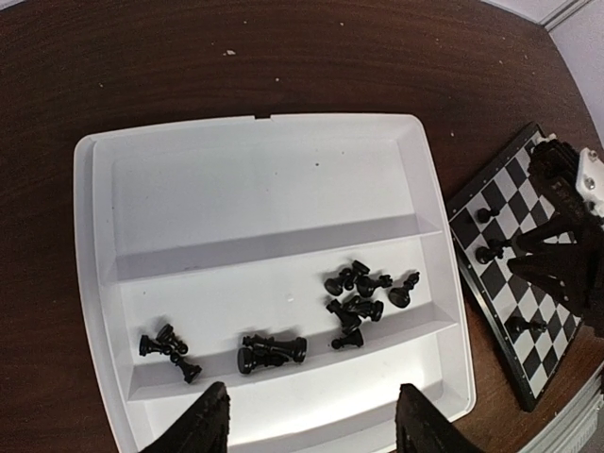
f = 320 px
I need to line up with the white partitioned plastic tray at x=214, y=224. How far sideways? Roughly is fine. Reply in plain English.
About 8 cm to the left.
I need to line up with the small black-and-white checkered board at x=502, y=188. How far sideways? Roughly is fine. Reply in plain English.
About 21 cm to the right.
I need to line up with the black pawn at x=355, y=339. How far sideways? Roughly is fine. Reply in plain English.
About 3 cm to the right.
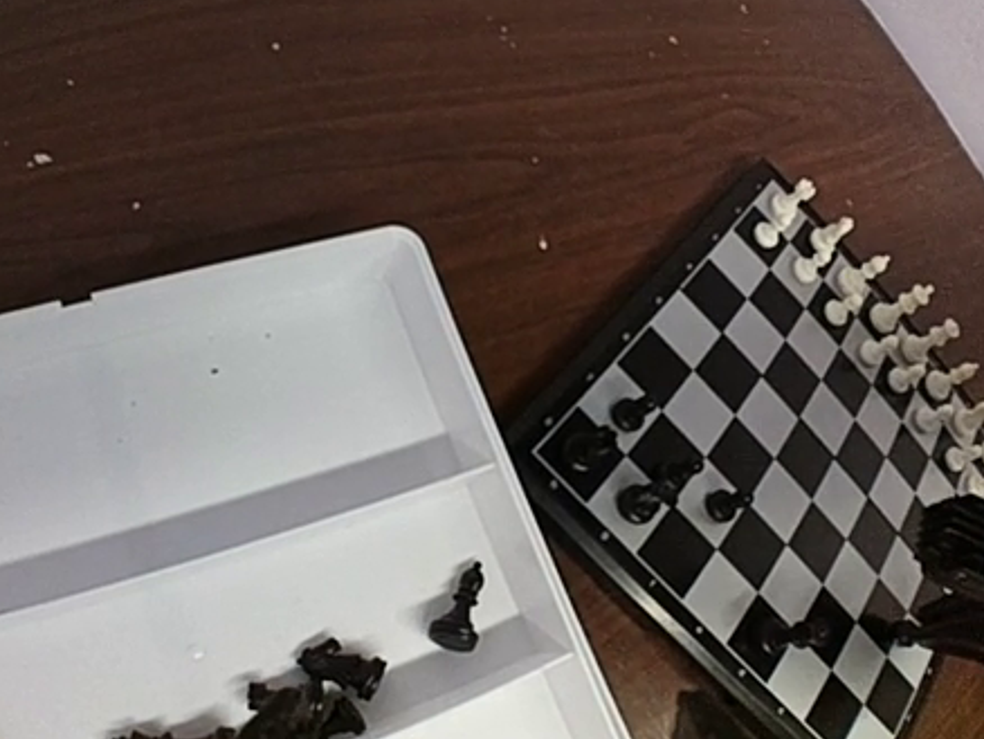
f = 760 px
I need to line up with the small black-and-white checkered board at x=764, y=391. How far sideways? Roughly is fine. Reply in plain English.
About 14 cm to the right.
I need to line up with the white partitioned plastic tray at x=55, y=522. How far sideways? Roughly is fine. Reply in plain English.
About 17 cm to the left.
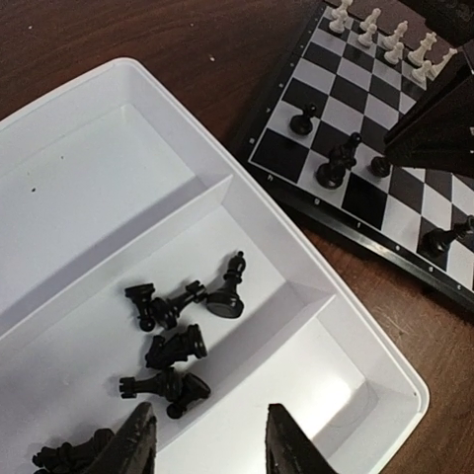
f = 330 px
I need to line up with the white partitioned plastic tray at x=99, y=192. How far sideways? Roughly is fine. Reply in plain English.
About 7 cm to the left.
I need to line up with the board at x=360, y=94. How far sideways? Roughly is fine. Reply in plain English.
About 12 cm to the right.
